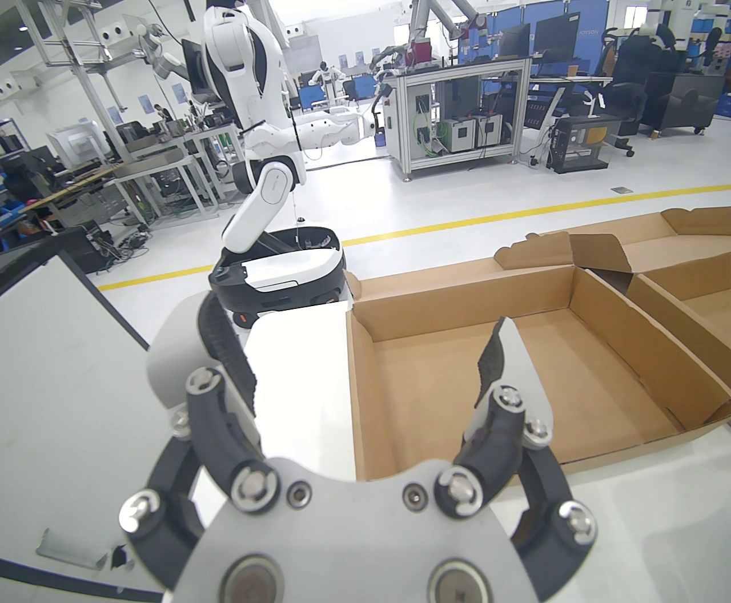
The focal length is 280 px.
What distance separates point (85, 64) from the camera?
2855mm

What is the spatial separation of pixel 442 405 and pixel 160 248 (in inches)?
129.98

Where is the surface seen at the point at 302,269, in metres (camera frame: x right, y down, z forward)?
(-0.263, -0.177, 1.329)

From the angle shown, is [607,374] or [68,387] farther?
[68,387]

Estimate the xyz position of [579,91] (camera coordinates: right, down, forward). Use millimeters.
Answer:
(2443, -2356, 2740)

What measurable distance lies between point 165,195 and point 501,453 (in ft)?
15.484

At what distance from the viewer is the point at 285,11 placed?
3992mm

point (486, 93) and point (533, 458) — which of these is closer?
point (533, 458)

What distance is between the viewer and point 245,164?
1.199 meters

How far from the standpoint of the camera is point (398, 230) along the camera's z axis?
2144mm

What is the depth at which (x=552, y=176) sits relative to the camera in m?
2.434

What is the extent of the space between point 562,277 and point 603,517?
277 mm

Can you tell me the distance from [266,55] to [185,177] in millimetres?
2652

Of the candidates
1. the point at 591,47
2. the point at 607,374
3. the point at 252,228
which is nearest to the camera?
the point at 607,374

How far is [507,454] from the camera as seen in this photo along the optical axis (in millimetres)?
67

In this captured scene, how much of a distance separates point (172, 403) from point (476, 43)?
3950mm

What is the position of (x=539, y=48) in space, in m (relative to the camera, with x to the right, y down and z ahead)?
(1.708, -2.402, 2.314)

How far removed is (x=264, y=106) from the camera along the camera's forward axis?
0.935 meters

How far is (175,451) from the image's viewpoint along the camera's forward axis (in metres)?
0.076

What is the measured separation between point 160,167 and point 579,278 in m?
3.824

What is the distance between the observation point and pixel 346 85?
14.213 ft

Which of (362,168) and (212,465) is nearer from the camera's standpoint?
(212,465)

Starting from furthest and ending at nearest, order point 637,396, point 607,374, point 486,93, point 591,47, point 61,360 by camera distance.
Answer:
point 486,93
point 591,47
point 61,360
point 607,374
point 637,396
